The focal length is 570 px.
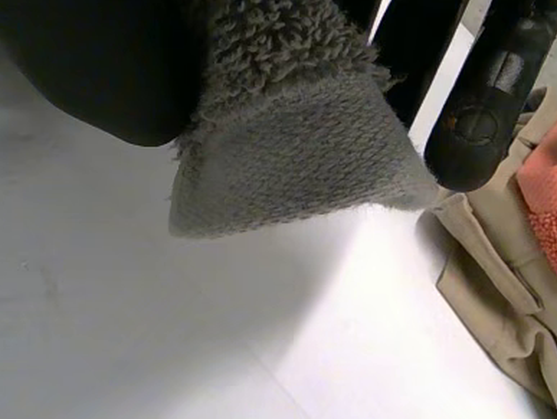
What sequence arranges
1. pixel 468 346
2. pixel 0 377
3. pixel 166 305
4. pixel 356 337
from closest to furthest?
pixel 0 377
pixel 166 305
pixel 356 337
pixel 468 346

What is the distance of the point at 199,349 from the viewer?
5.93 inches

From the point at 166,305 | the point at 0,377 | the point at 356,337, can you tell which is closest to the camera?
the point at 0,377

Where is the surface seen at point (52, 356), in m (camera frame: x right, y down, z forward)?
(-0.049, 0.032, 0.125)

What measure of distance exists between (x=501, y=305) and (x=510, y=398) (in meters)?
0.037

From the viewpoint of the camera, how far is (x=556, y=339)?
229mm

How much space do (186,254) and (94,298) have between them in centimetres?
3.3

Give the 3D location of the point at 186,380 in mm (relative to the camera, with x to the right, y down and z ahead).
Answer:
(-23, 42, 143)

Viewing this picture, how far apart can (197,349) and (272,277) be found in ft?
0.135

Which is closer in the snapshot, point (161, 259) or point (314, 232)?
point (161, 259)

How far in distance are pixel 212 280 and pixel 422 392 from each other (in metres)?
0.088

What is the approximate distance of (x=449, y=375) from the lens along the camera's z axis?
21.5 cm

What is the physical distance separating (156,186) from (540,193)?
13.9 centimetres

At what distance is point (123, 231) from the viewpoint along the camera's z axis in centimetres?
15.6

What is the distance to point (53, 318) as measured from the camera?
0.426ft

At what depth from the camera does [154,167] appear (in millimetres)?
176

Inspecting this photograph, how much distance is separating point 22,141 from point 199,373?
7.7cm

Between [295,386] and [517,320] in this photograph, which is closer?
[295,386]

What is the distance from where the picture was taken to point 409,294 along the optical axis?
229mm

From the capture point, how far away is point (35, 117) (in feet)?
0.517

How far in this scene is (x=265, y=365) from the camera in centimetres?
16.2

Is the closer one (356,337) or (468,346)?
(356,337)

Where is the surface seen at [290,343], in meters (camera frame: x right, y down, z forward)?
(0.004, 0.040, 0.173)
